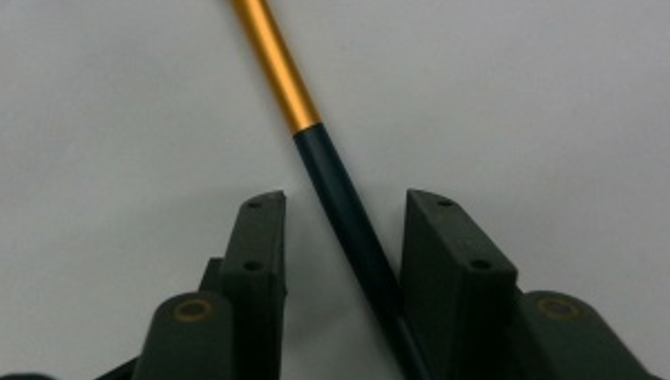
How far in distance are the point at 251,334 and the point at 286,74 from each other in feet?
0.201

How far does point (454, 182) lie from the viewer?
0.369 ft

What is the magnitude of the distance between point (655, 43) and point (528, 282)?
0.206 ft

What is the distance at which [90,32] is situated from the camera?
4.31 inches

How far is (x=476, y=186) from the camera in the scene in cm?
11.3

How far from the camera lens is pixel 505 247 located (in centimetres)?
11.2

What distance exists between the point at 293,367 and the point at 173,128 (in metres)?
0.061

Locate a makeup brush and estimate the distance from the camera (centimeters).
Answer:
[324, 166], 10.8 centimeters

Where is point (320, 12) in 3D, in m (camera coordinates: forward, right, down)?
(0.113, -0.004, -0.041)

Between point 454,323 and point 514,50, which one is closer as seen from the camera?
point 454,323

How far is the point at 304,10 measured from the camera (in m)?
0.113

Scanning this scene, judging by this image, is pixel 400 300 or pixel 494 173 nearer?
pixel 400 300

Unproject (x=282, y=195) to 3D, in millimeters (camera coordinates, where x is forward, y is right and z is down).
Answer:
(107, -12, 1)

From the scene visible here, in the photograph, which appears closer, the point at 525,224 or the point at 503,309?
the point at 503,309

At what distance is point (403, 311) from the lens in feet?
0.300

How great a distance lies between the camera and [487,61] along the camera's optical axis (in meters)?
0.114

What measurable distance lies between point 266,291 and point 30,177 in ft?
0.237

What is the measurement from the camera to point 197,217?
0.356 feet
